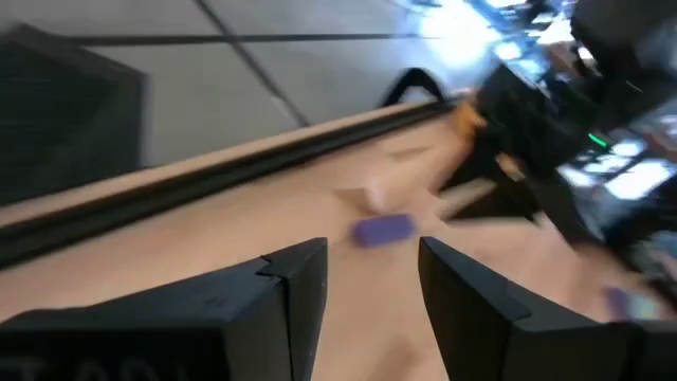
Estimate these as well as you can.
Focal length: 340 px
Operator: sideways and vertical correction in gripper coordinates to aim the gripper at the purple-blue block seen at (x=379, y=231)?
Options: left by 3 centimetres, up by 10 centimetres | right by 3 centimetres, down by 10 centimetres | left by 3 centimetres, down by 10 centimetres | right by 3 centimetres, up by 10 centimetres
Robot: right by 3 centimetres, down by 10 centimetres
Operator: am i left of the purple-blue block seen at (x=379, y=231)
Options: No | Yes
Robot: Yes
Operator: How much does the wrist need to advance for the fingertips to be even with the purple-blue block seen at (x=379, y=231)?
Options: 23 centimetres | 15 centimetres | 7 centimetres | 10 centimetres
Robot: 23 centimetres
